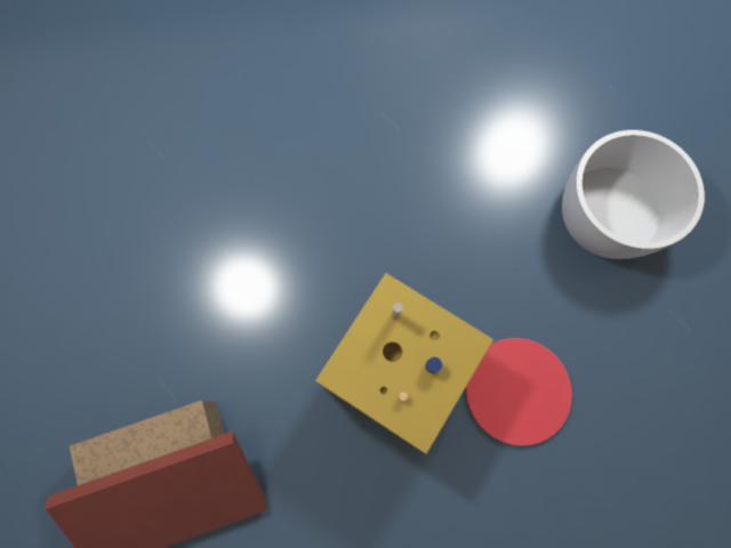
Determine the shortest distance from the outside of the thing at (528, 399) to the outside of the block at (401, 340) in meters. 0.004
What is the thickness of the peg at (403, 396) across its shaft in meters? 0.006
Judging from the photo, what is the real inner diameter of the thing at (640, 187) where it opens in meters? 0.093
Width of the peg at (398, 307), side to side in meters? 0.006
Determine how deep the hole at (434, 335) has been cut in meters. 0.004
